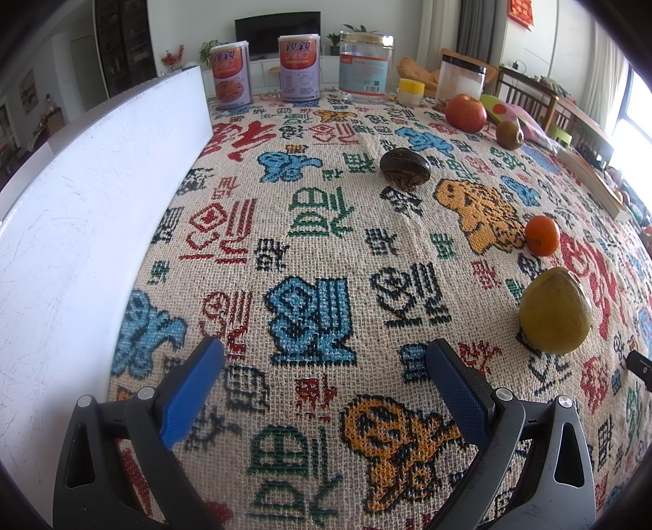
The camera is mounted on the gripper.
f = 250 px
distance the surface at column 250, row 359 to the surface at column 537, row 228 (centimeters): 21.7
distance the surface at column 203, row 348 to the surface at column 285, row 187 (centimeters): 14.1
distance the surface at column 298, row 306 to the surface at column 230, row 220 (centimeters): 8.6
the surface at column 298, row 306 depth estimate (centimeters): 12.9
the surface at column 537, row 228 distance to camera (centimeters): 14.2
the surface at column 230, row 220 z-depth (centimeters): 16.9
